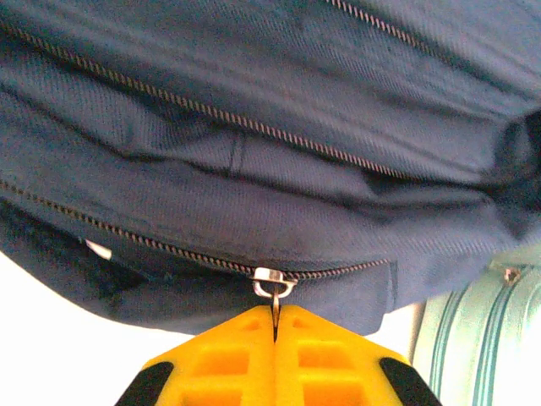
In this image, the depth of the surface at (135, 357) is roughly 6.1 inches.
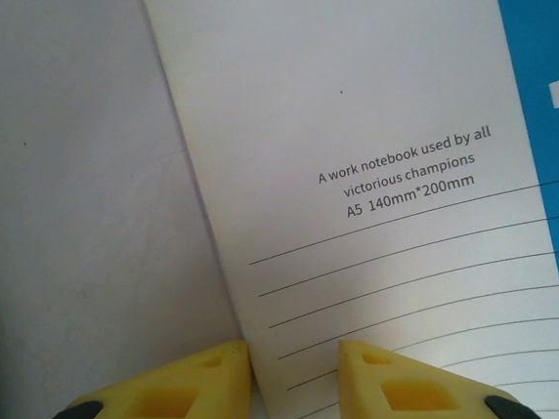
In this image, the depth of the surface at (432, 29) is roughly 3.7 inches.
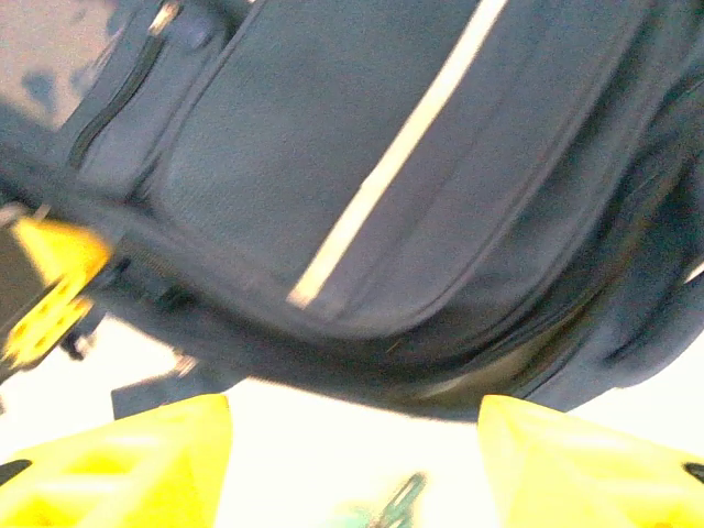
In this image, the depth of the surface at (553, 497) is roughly 2.5 inches.
